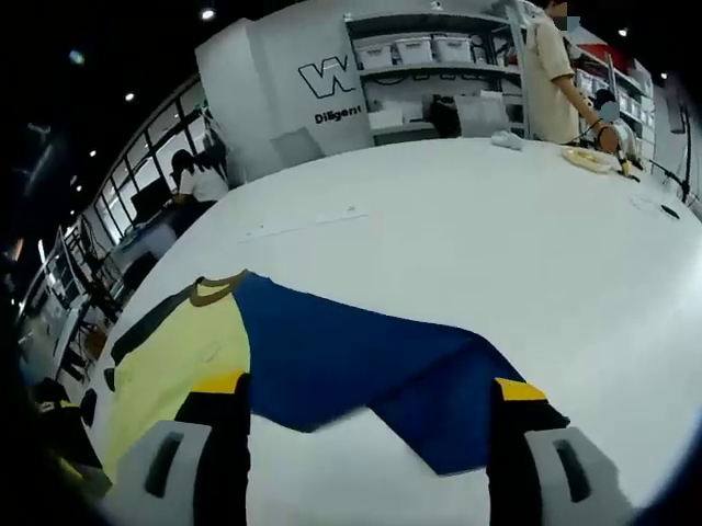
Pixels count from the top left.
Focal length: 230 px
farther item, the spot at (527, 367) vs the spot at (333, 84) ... The spot at (333, 84).
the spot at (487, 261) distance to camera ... 24.3 cm.
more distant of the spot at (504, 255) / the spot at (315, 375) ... The spot at (504, 255).
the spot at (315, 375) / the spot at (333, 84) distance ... 263.5 cm.
